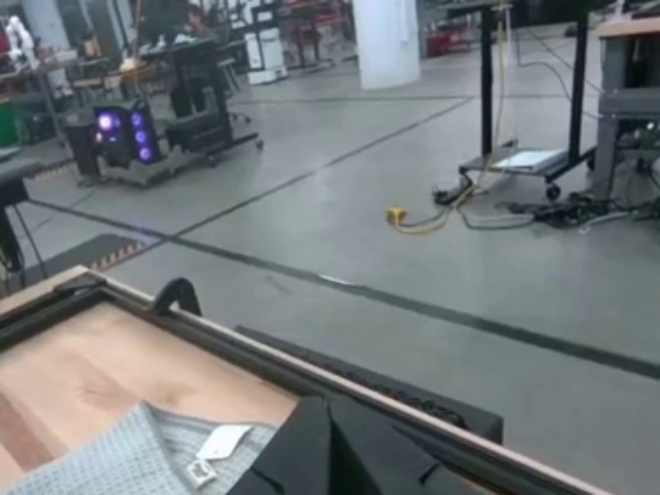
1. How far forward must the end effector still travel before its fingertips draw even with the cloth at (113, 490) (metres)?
0.277 m.
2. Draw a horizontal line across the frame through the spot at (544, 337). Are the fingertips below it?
Yes.
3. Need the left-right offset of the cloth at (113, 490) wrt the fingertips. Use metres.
0.131 m to the left.
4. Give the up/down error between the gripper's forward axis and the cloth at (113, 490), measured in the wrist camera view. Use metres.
0.228 m down.
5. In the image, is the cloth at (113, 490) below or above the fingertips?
Below.
